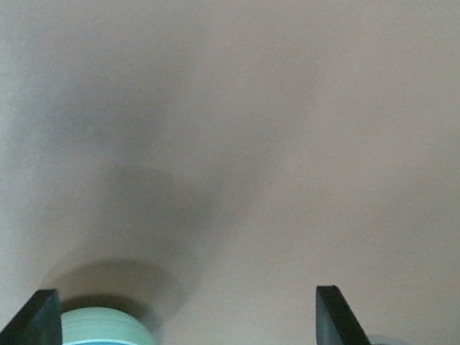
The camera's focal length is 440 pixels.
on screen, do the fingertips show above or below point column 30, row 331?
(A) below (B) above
B
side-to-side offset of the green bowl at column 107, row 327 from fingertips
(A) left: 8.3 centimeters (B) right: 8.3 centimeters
A
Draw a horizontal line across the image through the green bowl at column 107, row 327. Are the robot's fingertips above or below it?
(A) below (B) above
B
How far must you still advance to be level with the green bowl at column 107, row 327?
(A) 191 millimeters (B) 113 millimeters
A
